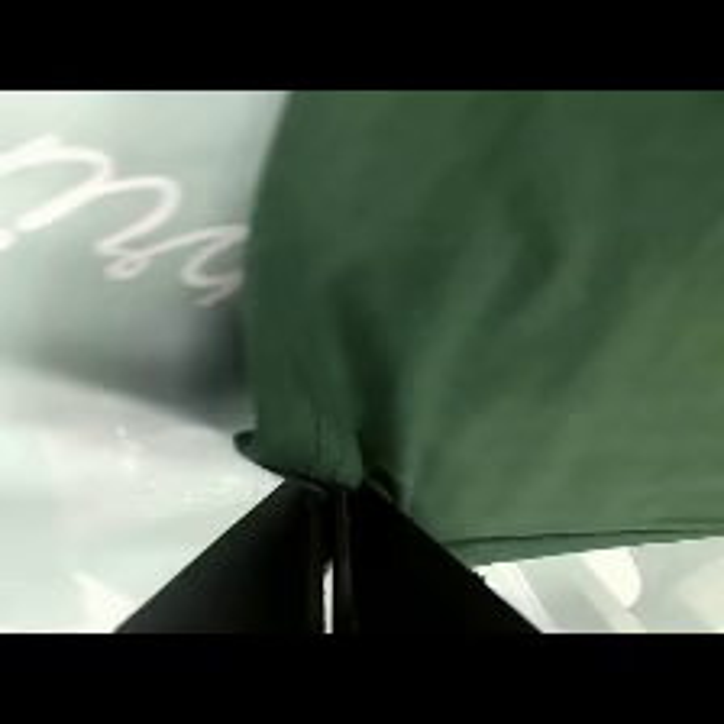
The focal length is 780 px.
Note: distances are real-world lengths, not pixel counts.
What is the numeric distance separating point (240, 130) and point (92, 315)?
41 mm

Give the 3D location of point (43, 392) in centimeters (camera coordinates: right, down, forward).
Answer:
(-5.4, 0.3, 14.3)

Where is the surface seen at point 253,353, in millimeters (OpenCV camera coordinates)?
(-16, -4, 153)

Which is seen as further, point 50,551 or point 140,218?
point 50,551

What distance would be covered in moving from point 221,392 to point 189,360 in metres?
0.012

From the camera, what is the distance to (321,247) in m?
0.143

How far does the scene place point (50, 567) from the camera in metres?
0.178

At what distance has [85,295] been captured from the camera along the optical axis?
0.131 meters

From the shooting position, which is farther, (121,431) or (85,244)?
(121,431)

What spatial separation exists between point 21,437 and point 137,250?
0.047 metres

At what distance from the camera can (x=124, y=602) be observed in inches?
7.83

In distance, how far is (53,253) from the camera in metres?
0.124

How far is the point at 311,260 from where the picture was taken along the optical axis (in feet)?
0.474

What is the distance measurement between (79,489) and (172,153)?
79 mm

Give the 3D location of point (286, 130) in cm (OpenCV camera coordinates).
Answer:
(-0.8, -3.9, 12.4)

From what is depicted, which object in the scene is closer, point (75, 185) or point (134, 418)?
point (75, 185)

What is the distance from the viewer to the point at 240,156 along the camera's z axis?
0.407ft

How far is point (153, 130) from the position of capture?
0.379 ft

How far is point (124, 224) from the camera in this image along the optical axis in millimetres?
125

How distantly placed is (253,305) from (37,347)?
3.9 cm
